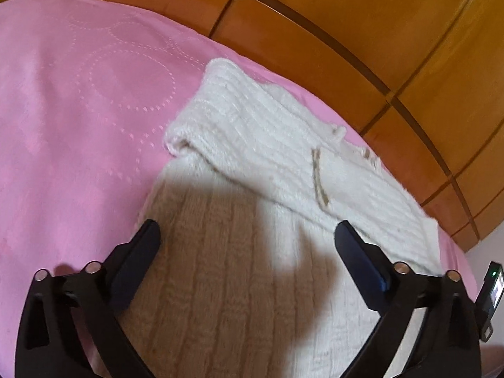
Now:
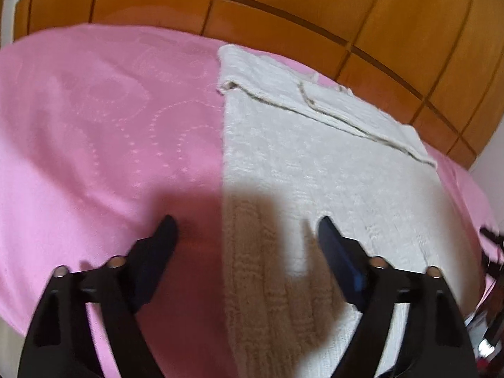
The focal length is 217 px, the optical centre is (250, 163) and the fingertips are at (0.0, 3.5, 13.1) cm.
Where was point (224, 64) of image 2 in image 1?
[198, 95]
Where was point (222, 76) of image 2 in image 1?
[175, 123]
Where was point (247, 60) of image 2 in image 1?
[240, 93]
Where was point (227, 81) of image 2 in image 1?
[177, 136]
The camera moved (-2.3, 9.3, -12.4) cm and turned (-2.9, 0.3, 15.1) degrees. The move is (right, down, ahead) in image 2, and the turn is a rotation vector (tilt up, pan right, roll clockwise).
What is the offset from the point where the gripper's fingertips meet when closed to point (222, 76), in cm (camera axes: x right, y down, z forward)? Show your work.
Match in image 1: (175, 123)
Lens distortion: small
Without the rotation = (175, 123) rotated by (2.9, -0.3, -15.1) degrees = (164, 133)
Shift in x = 164 - 222 = -58 px
Pixels from centre = 164 - 250 = -86 px
Depth = (focal length · move right - pixels from centre · move ahead) / shift = (217 · (-2.3) - (-86) · (-12.4)) / (-58) = (-499.1 - 1066.4) / (-58) = -1565.5 / (-58) = 27.0 cm
Right of the camera ≈ -3.8 cm
Down from the camera ≈ -11.6 cm
From the fingertips = (right, down, depth) - fingertips = (-3.8, -11.6, 27.0) - (0.0, 3.5, 13.1) = (-3.8, -15.1, 13.9) cm
Between the fingers? no
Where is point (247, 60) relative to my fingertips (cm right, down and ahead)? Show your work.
Match in image 1: (240, 93)
Lens distortion: small
Without the rotation = (240, 93) rotated by (2.9, -0.3, -15.1) degrees = (219, 86)
Shift in x = 219 - 247 = -28 px
Pixels from centre = 219 - 250 = -31 px
Depth = (focal length · move right - pixels from centre · move ahead) / shift = (217 · (-2.3) - (-31) · (-12.4)) / (-28) = (-499.1 - 384.4) / (-28) = -883.5 / (-28) = 31.6 cm
Right of the camera ≈ -0.5 cm
Down from the camera ≈ -16.3 cm
From the fingertips = (right, down, depth) - fingertips = (-0.5, -16.3, 31.6) - (0.0, 3.5, 13.1) = (-0.5, -19.8, 18.5) cm
Between the fingers? no
